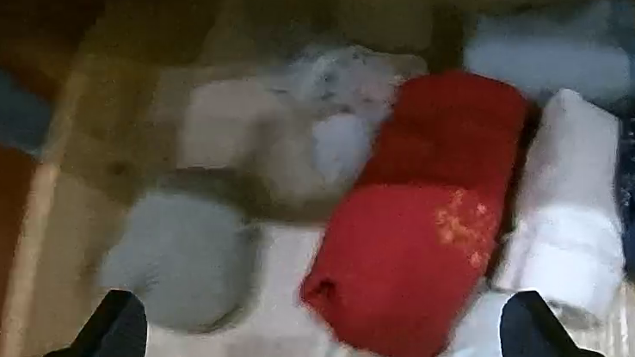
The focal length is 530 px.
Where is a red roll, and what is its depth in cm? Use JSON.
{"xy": [409, 244], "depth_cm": 19.3}
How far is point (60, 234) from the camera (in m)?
0.265
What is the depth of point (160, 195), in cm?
27.2
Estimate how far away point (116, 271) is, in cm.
26.4
